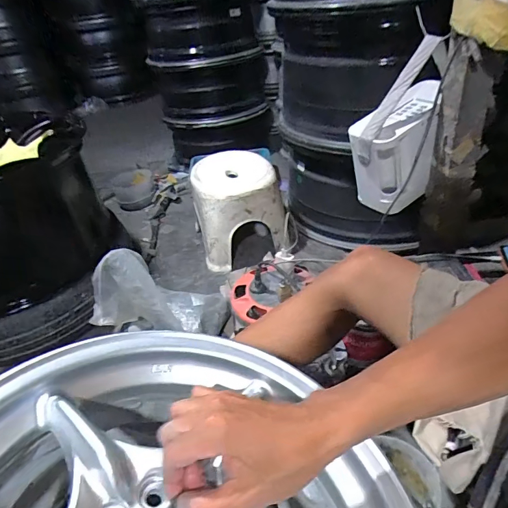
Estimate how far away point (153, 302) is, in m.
0.788
